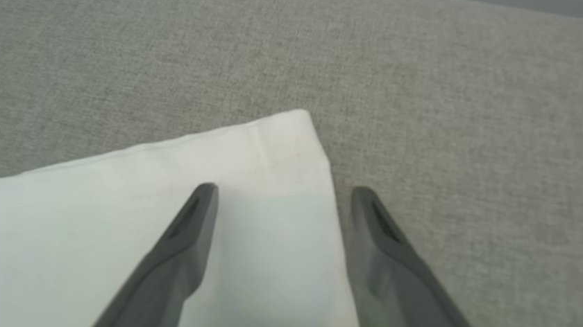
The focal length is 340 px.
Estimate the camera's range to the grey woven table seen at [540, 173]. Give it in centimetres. 10.9 centimeters
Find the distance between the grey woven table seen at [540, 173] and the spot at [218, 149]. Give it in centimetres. 10.6 centimeters
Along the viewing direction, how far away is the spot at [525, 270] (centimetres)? 9.7 centimeters
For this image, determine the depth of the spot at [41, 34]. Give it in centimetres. 14.0 centimeters
